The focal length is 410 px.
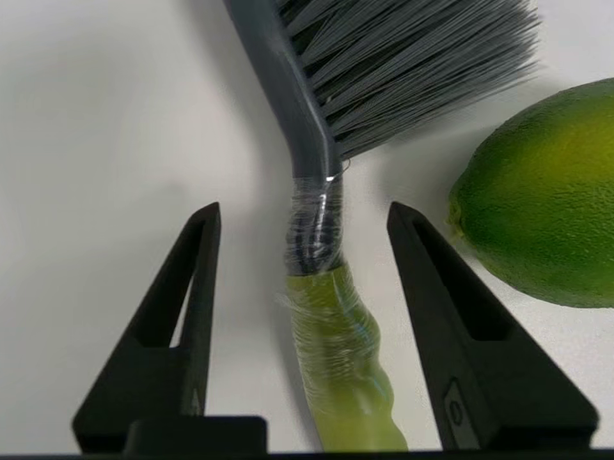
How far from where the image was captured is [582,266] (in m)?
0.108

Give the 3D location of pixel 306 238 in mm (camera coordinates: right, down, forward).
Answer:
(-1, 3, 149)

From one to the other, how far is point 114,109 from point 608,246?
16.7cm

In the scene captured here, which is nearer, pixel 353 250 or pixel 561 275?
pixel 561 275

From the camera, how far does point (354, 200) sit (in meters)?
0.163

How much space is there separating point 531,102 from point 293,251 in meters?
0.108

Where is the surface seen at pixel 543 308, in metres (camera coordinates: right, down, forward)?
(0.091, 0.031, 0.166)

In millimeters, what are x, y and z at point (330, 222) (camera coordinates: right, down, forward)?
(8, -3, 152)

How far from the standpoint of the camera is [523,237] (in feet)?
0.369

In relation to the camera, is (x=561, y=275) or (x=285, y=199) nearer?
(x=561, y=275)

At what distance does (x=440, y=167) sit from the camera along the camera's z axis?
164mm

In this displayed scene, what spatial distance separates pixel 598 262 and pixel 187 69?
0.149m

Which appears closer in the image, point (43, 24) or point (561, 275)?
point (561, 275)

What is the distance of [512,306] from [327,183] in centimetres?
8.7

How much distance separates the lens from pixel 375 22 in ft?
0.484

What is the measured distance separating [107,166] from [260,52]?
7.5 centimetres

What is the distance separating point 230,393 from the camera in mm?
163

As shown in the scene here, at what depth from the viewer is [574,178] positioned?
0.343 ft

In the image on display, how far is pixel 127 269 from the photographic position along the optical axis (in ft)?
0.528

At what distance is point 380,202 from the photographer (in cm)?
16.3
